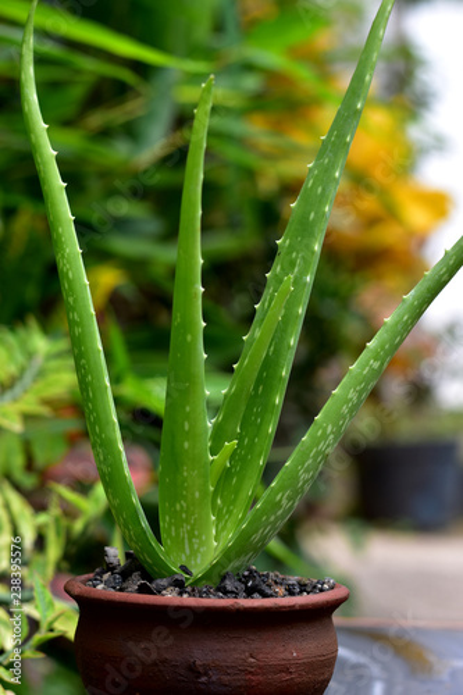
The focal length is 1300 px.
(1) Distance of the clay pot rim located at (203, 605) relative to the green aloe leaf located at (188, 382)?
Solution: 11.7 centimetres
(2) Find the distance between the clay pot rim and the camera.
Solution: 63.9 centimetres
(3) which is nearer, the green aloe leaf located at (188, 382) or the point at (391, 485)
Solution: The green aloe leaf located at (188, 382)
(4) depth from camera for the dark planter in background located at (410, 483)
Solution: 394.2 centimetres
(5) From the viewpoint of this shot, is the point at (181, 377) under 33 centimetres away? True or false?
Solution: False
(6) How far away does the point at (193, 558) sit from the point where this was shot?
Solution: 70.8 centimetres
